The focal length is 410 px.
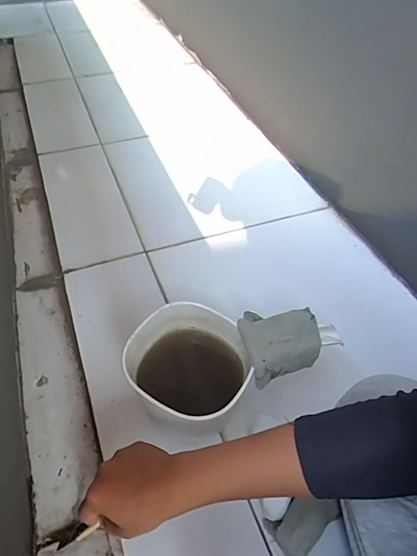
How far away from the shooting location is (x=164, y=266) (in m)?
0.728

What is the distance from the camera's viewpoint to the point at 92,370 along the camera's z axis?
1.924 feet

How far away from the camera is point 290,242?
77.9cm

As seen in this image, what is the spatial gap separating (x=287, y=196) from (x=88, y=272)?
0.444m

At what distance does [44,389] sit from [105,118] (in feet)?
2.343

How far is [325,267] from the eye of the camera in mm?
748

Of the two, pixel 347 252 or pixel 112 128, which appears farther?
pixel 112 128

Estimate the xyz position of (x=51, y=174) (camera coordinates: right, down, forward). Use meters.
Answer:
(-0.343, -0.226, 0.894)

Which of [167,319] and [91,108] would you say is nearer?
[167,319]

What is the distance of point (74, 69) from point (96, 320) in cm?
93.1

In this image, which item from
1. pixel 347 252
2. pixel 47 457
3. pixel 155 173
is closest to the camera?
pixel 47 457

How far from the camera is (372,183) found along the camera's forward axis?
2.553 feet

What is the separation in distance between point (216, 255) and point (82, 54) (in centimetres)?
94.6

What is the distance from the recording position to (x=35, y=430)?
0.542m

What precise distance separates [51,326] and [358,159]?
2.030 feet

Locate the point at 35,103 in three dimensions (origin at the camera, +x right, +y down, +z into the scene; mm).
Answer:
(-458, -463, 1086)

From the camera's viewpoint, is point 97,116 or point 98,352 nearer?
point 98,352

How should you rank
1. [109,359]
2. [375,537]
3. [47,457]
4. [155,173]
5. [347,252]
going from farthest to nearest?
[155,173] → [347,252] → [109,359] → [47,457] → [375,537]

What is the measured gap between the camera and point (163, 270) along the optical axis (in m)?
0.722

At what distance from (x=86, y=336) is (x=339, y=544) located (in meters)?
0.426

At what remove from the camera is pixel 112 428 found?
0.538 metres

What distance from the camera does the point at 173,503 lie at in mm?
360

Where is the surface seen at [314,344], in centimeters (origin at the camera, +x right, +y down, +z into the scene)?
(13.0, 8.1, 50.2)
